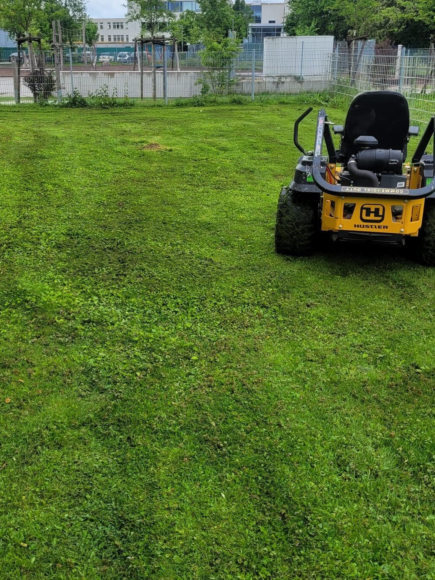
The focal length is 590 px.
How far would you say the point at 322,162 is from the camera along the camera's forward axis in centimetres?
483

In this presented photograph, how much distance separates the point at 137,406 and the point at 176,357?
546 mm

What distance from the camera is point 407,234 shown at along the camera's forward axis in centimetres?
451

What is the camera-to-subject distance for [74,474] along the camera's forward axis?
2.56 meters

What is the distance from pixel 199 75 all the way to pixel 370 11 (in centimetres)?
923

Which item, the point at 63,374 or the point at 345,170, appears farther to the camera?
the point at 345,170

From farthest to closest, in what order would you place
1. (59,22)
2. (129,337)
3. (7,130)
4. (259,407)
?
1. (59,22)
2. (7,130)
3. (129,337)
4. (259,407)

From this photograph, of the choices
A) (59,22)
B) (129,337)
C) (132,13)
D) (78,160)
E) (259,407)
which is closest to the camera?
(259,407)

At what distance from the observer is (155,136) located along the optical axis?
10612mm

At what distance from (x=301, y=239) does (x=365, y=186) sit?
67cm

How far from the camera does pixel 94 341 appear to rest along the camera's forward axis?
365 centimetres

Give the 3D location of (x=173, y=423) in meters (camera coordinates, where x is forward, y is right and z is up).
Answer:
(2.92, -0.22, -0.66)

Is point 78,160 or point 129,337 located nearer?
point 129,337

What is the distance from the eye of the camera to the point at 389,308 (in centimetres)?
422

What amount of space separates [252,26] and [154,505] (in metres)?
70.9

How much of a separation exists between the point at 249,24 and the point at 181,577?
67.6 m

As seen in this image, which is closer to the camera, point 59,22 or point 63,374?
point 63,374

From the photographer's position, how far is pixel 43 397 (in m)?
3.07

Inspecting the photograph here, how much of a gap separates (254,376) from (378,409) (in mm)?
678

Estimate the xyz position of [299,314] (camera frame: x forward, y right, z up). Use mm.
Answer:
(4101, 562, -168)

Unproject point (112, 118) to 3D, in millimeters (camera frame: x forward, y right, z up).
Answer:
(13002, -2370, 3860)

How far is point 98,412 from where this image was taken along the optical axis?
9.78 feet

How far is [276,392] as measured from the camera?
3.19 m
